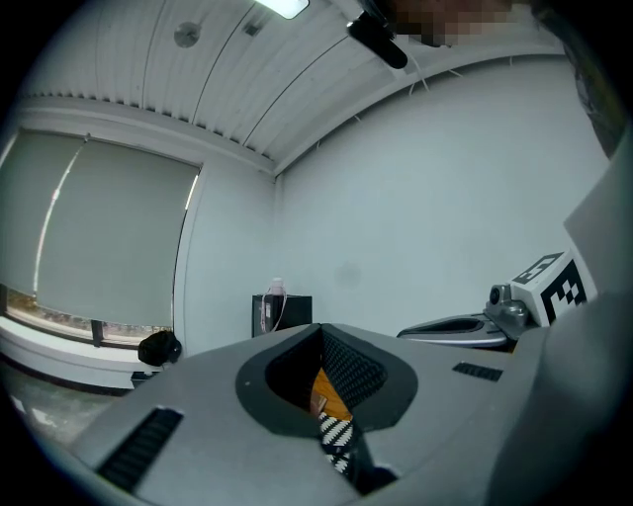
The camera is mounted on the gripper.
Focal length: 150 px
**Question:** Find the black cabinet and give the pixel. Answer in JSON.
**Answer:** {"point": [281, 314]}

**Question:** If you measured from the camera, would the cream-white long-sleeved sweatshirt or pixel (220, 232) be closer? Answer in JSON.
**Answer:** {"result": null}

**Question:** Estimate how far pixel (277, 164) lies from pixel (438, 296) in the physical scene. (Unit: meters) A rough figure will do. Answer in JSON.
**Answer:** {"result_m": 2.3}

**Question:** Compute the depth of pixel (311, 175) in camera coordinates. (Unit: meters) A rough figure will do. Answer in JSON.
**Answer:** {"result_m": 1.6}

